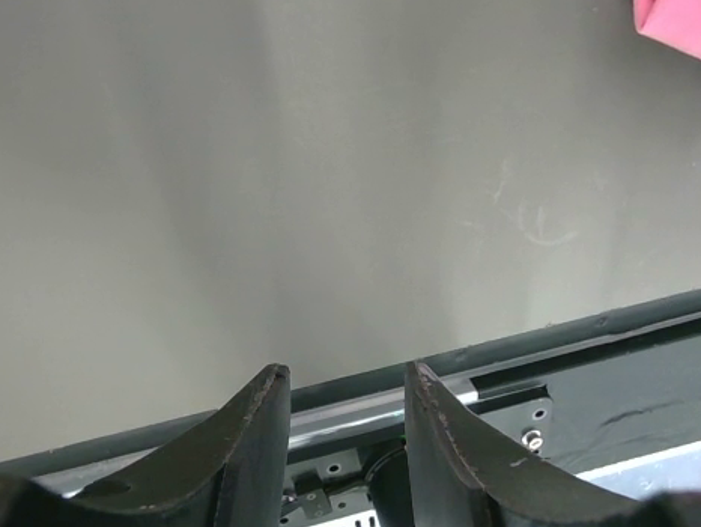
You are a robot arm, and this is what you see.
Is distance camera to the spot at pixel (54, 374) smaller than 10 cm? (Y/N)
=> N.
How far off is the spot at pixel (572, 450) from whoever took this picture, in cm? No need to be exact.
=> 42 cm.
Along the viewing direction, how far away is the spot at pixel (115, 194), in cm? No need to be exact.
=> 25 cm.
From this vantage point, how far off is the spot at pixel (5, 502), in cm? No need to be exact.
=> 3 cm.
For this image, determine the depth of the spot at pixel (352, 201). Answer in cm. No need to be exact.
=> 28 cm.
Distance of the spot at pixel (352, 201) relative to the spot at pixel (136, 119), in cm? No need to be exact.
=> 10 cm.
